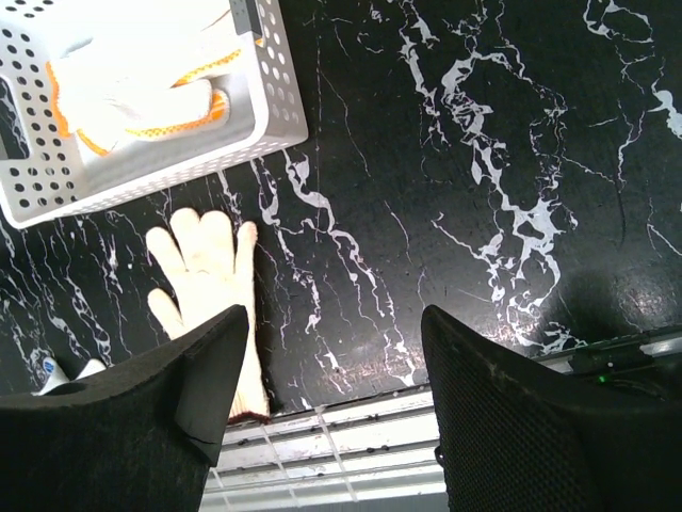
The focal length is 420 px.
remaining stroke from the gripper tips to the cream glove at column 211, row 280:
16 cm
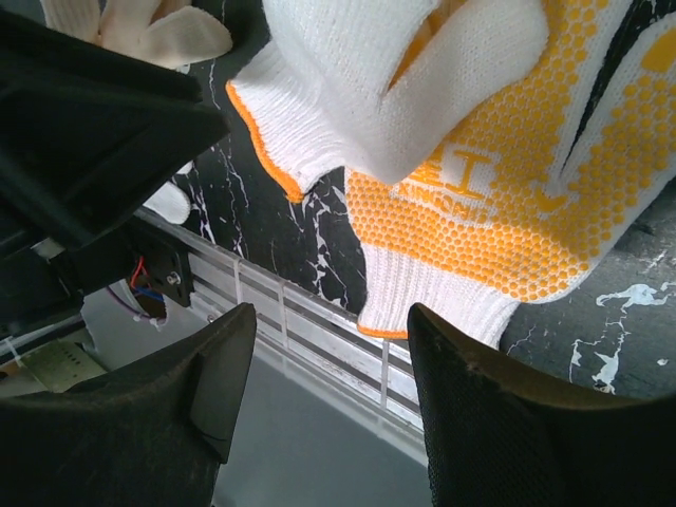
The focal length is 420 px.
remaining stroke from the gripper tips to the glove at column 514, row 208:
4 cm
